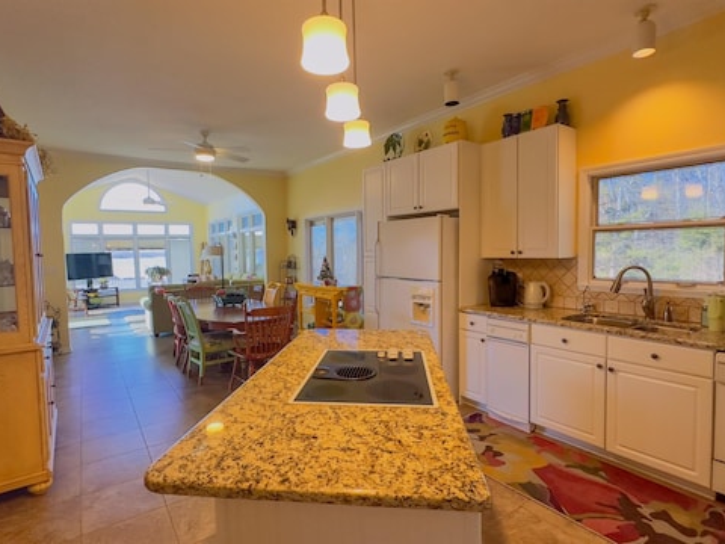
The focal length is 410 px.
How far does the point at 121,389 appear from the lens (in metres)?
4.13

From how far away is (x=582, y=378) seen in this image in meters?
2.70

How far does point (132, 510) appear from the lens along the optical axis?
87.9 inches

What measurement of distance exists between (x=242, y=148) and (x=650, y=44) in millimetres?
4508

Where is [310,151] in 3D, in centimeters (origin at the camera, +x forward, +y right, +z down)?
(581, -75, -171)

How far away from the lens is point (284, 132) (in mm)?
4835

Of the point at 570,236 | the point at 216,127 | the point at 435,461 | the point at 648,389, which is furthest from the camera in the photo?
the point at 216,127

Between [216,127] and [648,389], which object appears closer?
[648,389]

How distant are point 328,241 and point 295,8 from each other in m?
4.09

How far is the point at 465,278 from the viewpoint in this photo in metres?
3.59

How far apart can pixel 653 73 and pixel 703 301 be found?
152cm

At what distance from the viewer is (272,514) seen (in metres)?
1.00

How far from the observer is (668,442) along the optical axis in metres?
2.34

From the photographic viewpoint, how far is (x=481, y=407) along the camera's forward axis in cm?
352

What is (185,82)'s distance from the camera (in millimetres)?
3386

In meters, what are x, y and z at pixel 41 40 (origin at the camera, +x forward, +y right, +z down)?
(2.65, -2.12, -1.53)

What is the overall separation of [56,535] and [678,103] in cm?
435

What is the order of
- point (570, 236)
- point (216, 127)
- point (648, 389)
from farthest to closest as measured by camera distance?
point (216, 127), point (570, 236), point (648, 389)

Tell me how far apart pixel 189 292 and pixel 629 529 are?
5.96m

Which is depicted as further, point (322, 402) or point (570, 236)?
point (570, 236)

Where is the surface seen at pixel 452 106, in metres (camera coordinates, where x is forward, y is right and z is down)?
(3.78, 0.82, -1.52)

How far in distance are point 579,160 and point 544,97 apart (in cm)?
62

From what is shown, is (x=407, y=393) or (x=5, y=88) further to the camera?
(x=5, y=88)
